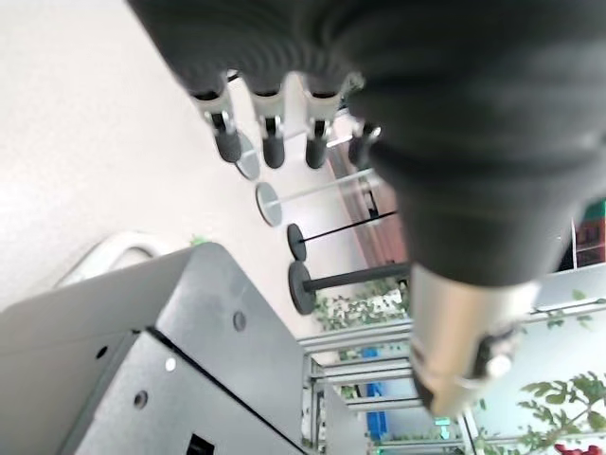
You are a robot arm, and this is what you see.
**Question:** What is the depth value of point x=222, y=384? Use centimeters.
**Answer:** ~23.2 cm

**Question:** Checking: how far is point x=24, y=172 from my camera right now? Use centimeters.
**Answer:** ~50.6 cm

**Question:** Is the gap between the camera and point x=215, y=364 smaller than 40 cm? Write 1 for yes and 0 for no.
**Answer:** 1

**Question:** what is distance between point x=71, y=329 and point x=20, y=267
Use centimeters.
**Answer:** ~35.0 cm

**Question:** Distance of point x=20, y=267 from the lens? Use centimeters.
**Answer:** ~45.3 cm

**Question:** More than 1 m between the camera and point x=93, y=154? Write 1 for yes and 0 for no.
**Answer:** 0

